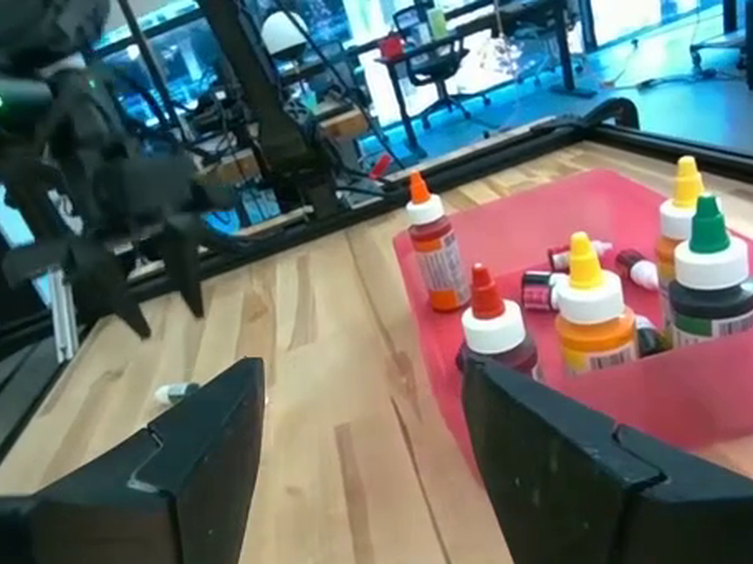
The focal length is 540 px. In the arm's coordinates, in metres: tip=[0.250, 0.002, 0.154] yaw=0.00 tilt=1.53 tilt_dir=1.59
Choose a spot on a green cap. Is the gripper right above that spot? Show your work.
Green cap: at (710, 238)
Where the gripper would land: below the picture
Offset right in the picture ≈ 0.142 m
Offset up in the picture ≈ 0.130 m
Picture right, in the arm's axes = (cos(yaw), sin(yaw)) = (cos(0.00), sin(0.00)) = (1.000, 0.000)
Picture up, in the arm's axes = (-sin(yaw), cos(yaw)) = (0.000, 1.000)
Move = offset right · picture right + offset up · picture up = 0.142 · (1.000, 0.000) + 0.130 · (0.000, 1.000) = (0.142, 0.130) m
New position = tip + move = (0.250, 0.002) + (0.142, 0.130) = (0.392, 0.132) m
Length of the move = √(0.142² + 0.130²) = 0.193 m
Lined up (within 0.02 m)? 0.193 ≥ 0.02, so no
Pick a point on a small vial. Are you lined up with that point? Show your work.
Small vial: at (636, 267)
Where the gripper would land: below the picture
Offset right in the picture ≈ 0.172 m
Offset up in the picture ≈ 0.274 m
Picture right, in the arm's axes = (cos(yaw), sin(yaw)) = (cos(0.00), sin(0.00)) = (1.000, 0.000)
Picture up, in the arm's axes = (-sin(yaw), cos(yaw)) = (0.000, 1.000)
Move = offset right · picture right + offset up · picture up = 0.172 · (1.000, 0.000) + 0.274 · (0.000, 1.000) = (0.172, 0.274) m
New position = tip + move = (0.250, 0.002) + (0.172, 0.274) = (0.422, 0.276) m
Length of the move = √(0.172² + 0.274²) = 0.324 m
Lined up (within 0.02 m)? 0.324 ≥ 0.02, so no
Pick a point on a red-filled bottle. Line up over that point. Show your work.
Red-filled bottle: at (434, 240)
Where the gripper would land: below the picture
Offset right in the picture ≈ 0.045 m
Offset up in the picture ≈ 0.317 m
Picture right, in the arm's axes = (cos(yaw), sin(yaw)) = (cos(0.00), sin(0.00)) = (1.000, 0.000)
Picture up, in the arm's axes = (-sin(yaw), cos(yaw)) = (0.000, 1.000)
Move = offset right · picture right + offset up · picture up = 0.045 · (1.000, 0.000) + 0.317 · (0.000, 1.000) = (0.045, 0.317) m
New position = tip + move = (0.250, 0.002) + (0.045, 0.317) = (0.295, 0.319) m
Length of the move = √(0.045² + 0.317²) = 0.320 m
Lined up before moving (within 0.02 m)? 0.320 ≥ 0.02, so no
